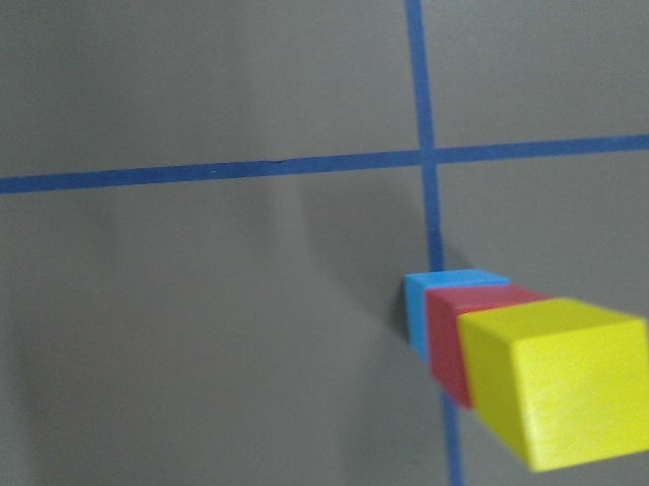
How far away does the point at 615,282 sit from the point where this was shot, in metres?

0.321 m.

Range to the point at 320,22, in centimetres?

29.7 cm.

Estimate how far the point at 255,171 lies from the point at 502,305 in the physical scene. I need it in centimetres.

17.1 cm.

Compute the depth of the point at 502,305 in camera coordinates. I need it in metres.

0.213 m.

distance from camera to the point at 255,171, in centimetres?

30.3 cm.

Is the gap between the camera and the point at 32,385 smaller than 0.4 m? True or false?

True.

